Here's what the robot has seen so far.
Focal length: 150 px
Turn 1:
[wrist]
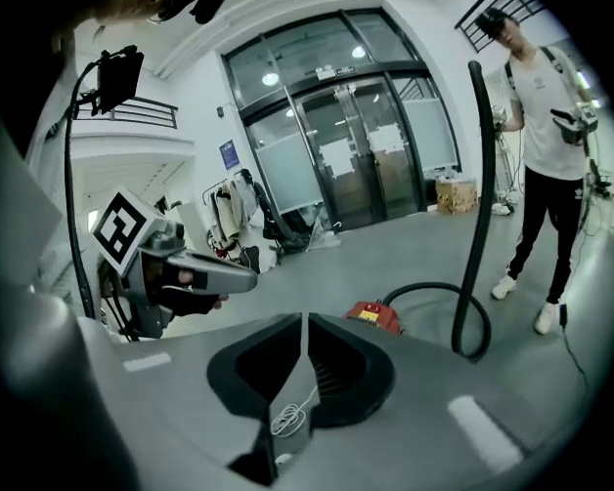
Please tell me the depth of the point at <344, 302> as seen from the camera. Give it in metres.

1.15

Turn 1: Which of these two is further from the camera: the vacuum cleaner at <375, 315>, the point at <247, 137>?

point at <247, 137>

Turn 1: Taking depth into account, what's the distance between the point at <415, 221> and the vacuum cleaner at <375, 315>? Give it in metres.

2.18

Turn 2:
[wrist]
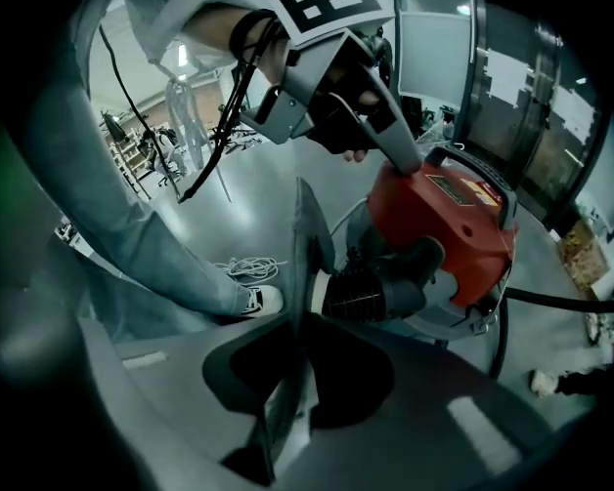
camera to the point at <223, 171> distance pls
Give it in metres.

1.49

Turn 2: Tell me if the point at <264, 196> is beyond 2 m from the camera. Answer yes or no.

No.

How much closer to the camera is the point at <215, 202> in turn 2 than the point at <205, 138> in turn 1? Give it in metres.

0.90

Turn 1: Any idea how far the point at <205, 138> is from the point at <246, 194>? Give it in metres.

1.50

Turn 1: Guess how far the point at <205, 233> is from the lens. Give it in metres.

2.71

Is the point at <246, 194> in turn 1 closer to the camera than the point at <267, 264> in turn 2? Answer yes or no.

No.

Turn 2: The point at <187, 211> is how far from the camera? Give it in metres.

1.09

